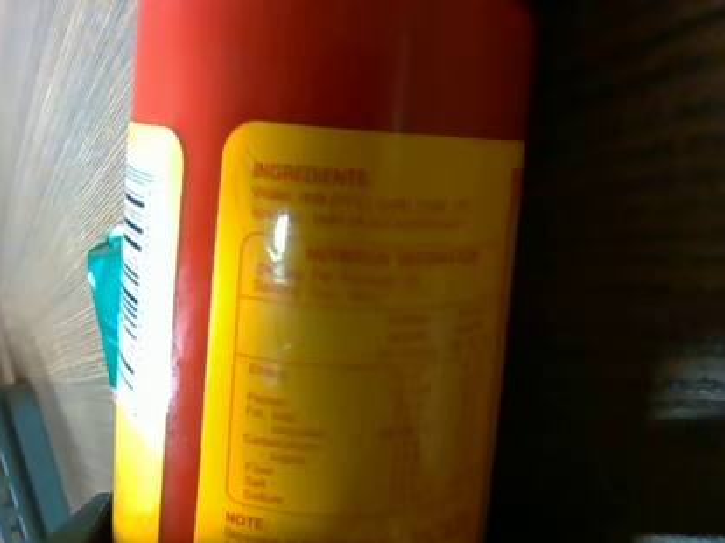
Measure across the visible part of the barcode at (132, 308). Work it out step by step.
Physical size ≈ 2.8 cm
Edges: (128, 386), (140, 171)
Apparent size = √((140 − 128)² + (386 − 171)²) = 215 px
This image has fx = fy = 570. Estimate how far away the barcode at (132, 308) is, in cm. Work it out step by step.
Depth = focal length × physical size ÷ apparent size = 570 × 2.8 ÷ 215 = 7.4 cm
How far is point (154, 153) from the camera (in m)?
0.068
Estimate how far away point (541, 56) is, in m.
0.071
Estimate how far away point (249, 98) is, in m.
0.060
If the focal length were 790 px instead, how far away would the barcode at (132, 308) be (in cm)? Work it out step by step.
Depth = focal length × physical size ÷ apparent size = 790 × 2.8 ÷ 215 = 10.3 cm
